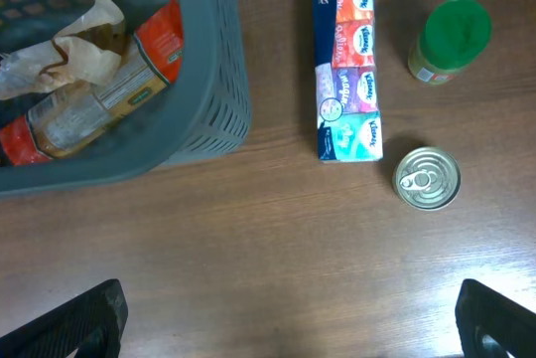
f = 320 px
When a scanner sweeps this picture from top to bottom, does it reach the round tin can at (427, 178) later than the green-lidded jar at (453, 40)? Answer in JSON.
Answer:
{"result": "yes"}
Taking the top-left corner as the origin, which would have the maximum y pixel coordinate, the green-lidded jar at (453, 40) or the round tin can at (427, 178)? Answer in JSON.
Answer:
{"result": "the round tin can"}
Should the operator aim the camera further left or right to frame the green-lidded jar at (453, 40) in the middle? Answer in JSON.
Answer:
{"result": "right"}
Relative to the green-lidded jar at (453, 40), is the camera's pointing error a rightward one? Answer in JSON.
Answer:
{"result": "no"}
